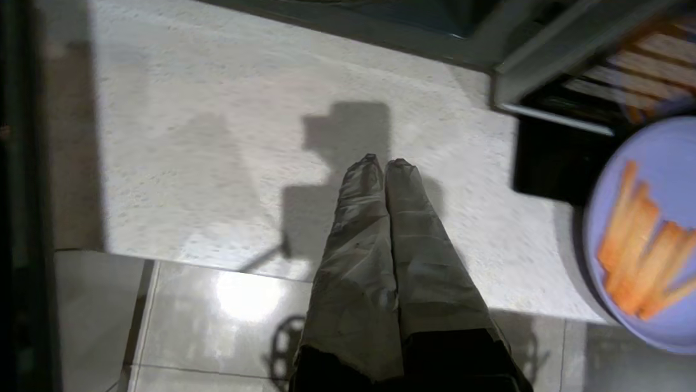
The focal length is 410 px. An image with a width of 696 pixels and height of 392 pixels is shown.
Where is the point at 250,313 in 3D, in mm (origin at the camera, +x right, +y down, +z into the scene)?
(-279, 335, 1173)

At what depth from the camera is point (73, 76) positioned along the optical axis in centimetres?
32.0

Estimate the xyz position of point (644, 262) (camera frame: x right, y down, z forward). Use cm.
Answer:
(26.9, 6.0, 37.4)

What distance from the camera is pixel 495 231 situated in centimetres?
36.3

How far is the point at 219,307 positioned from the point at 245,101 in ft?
3.131

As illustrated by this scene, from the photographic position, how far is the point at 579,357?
1375mm

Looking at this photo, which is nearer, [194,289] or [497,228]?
[497,228]

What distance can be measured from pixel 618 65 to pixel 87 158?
0.380 meters

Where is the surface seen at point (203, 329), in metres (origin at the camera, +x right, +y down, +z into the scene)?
(-0.407, 0.378, 1.153)

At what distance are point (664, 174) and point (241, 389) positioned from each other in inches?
44.47

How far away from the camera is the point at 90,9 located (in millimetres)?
326

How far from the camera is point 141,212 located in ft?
1.036

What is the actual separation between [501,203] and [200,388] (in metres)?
1.090

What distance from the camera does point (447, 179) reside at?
360 millimetres

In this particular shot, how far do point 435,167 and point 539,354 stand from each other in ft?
4.157

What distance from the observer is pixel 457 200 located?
36.0 centimetres

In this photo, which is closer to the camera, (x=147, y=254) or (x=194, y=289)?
(x=147, y=254)

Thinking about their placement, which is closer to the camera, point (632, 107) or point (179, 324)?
point (632, 107)

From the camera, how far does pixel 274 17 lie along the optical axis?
0.348 m

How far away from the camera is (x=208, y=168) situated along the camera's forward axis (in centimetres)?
32.8

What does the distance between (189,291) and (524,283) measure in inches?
39.85
